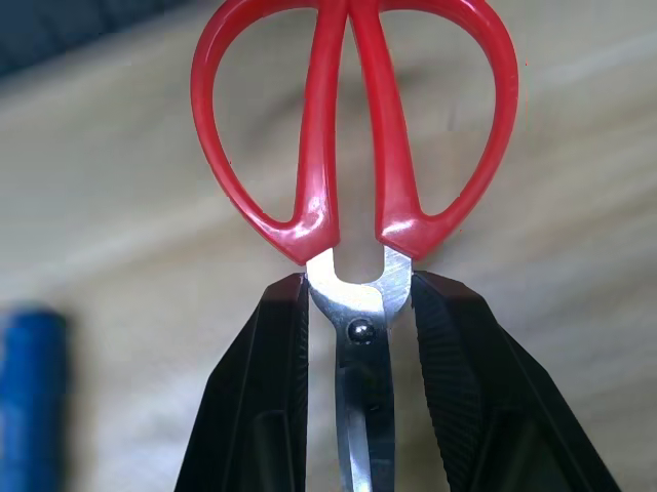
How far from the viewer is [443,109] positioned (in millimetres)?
146

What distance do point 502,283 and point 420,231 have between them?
0.058 m

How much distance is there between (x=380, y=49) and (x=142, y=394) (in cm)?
13.9

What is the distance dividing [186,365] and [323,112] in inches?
4.15

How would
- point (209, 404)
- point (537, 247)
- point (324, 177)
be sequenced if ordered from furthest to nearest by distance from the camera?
point (537, 247) → point (324, 177) → point (209, 404)

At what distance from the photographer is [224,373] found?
0.066 meters

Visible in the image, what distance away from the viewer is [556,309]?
12.9cm

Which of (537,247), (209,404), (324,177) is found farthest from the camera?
(537,247)

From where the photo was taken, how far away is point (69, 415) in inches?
5.83

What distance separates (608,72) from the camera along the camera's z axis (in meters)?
0.149

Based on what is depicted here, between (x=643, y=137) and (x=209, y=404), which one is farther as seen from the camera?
(x=643, y=137)

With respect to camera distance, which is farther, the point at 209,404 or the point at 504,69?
the point at 504,69

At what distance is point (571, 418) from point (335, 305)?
0.049 metres

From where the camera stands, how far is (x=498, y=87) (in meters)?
0.098

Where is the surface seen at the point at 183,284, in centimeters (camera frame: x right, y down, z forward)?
(-5.6, 1.4, 15.6)

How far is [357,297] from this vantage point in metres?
0.092

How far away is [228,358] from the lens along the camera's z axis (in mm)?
69

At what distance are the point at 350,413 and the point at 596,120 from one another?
136 millimetres

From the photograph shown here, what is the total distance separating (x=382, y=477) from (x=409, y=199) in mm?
63

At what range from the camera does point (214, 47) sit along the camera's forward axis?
3.90 inches

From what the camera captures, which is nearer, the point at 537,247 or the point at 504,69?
the point at 504,69

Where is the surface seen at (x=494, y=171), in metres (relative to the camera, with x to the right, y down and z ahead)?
(0.040, -0.018, 0.096)

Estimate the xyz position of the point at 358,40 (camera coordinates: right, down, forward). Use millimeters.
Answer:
(7, -49, 95)
